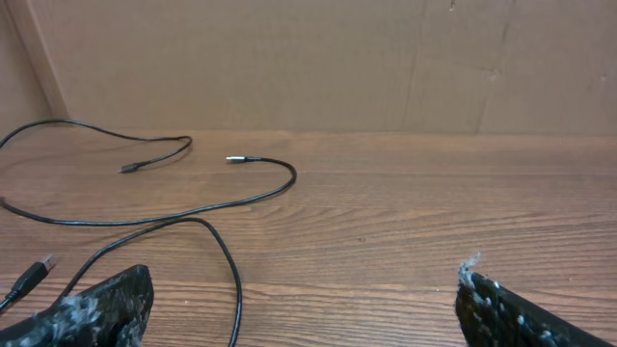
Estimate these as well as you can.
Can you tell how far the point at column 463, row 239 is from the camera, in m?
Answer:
0.353 meters.
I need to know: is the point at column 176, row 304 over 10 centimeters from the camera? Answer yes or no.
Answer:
Yes.
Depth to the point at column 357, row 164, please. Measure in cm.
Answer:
50.2 centimeters.
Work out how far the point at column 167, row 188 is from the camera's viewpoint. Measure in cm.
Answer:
44.1 centimeters.
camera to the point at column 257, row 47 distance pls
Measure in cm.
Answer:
54.9 centimeters.
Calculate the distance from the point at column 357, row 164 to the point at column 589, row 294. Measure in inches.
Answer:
12.2 inches.
